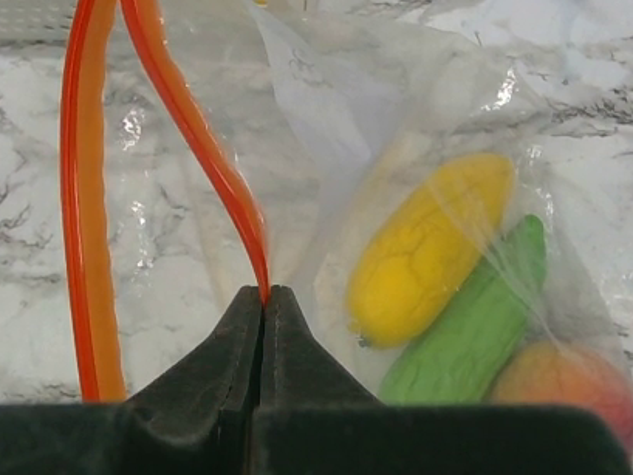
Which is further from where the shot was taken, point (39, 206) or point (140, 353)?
point (39, 206)

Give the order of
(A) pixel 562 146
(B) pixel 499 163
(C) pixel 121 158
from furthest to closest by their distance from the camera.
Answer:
(C) pixel 121 158 → (A) pixel 562 146 → (B) pixel 499 163

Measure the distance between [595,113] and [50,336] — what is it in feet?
1.205

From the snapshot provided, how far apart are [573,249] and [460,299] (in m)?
0.090

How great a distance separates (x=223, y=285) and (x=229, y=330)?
270 mm

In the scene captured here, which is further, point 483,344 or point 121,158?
point 121,158

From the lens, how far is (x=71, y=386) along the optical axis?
394 mm

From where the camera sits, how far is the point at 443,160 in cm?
35.7

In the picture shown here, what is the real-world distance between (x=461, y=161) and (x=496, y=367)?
0.354ft

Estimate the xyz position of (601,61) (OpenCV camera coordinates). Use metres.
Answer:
(0.161, -0.100, 0.345)

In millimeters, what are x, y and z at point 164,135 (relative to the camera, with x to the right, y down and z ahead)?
(-104, -70, 410)

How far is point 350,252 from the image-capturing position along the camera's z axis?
1.153 feet

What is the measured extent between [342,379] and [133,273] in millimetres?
331

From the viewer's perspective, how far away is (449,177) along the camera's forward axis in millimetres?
306

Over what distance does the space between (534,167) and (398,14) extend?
0.426 feet

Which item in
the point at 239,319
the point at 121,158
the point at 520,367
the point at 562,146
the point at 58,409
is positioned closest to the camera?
the point at 58,409

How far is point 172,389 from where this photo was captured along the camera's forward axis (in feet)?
0.280

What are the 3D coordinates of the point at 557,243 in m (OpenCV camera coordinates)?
(0.130, 0.003, 0.333)

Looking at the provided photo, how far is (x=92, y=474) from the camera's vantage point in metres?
0.034

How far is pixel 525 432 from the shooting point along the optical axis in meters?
0.034

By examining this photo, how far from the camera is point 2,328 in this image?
416mm

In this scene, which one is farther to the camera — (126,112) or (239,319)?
(126,112)

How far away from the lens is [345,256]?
353mm
